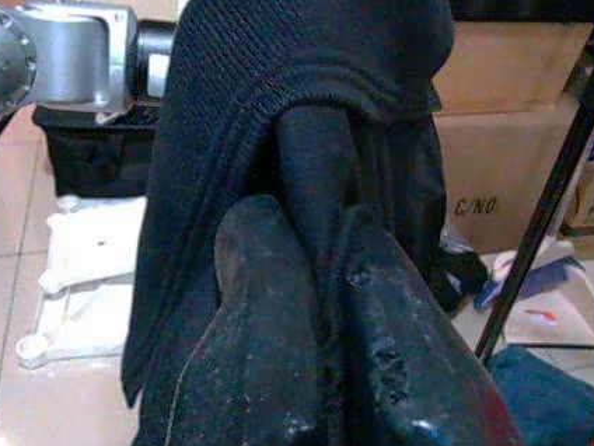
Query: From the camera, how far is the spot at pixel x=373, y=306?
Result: 6.8 centimeters, roughly.
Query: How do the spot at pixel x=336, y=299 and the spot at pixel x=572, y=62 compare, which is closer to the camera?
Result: The spot at pixel x=336, y=299.
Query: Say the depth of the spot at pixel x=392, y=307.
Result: Roughly 6.8 centimeters from the viewpoint.
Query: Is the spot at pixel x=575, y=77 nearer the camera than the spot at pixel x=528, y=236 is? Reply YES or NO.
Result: NO
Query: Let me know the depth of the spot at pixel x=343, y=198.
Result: Roughly 9.2 centimeters from the viewpoint.
